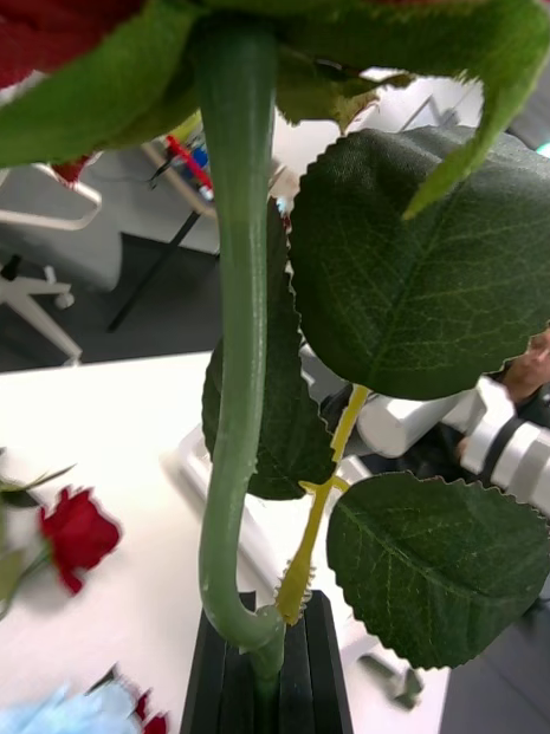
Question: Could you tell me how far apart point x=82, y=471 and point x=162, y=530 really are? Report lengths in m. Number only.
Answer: 0.12

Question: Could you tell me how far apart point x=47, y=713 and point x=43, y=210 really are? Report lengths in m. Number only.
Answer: 1.34

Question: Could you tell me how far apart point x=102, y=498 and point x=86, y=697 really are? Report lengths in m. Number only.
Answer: 0.26

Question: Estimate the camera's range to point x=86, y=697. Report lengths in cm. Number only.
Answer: 31

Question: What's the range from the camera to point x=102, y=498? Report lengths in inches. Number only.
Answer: 22

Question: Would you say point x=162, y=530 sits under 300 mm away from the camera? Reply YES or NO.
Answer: NO

